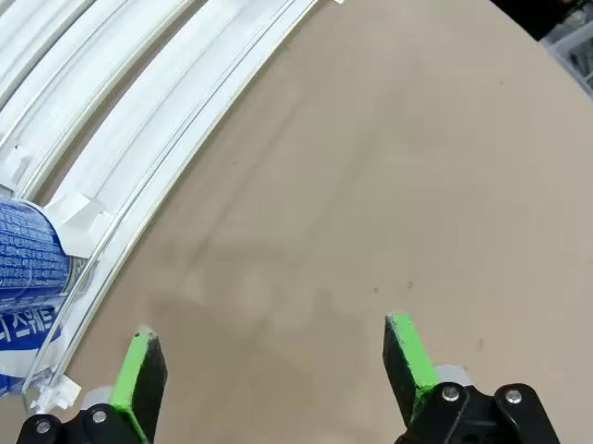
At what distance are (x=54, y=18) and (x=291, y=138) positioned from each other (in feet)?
0.698

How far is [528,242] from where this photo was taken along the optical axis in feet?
0.986

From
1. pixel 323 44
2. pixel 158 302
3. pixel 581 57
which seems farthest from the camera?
pixel 581 57

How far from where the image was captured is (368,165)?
0.278 meters

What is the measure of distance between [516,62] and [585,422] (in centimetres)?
38.0

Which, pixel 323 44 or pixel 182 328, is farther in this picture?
pixel 323 44

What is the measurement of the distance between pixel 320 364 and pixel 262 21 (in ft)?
0.820

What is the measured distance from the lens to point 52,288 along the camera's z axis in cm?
16.9

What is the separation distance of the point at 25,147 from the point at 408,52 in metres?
0.302

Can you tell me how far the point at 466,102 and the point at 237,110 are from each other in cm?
19.2

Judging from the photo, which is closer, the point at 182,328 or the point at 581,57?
the point at 182,328

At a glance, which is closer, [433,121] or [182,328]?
[182,328]

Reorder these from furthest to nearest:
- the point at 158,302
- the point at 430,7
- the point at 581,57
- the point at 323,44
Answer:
the point at 581,57
the point at 430,7
the point at 323,44
the point at 158,302

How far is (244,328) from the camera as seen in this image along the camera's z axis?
245 mm

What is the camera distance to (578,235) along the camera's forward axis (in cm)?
31.6

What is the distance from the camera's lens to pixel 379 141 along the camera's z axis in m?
0.283

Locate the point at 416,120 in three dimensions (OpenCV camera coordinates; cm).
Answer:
(9.3, -7.9, 29.2)

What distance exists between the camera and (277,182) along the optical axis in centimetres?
26.3

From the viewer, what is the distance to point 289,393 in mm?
244

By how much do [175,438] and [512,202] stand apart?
0.316m

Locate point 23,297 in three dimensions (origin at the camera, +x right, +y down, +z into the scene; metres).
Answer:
(-0.117, 0.032, 0.140)

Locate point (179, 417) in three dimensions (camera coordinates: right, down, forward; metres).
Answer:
(-0.076, 0.126, 0.228)

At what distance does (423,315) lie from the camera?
10.66 inches
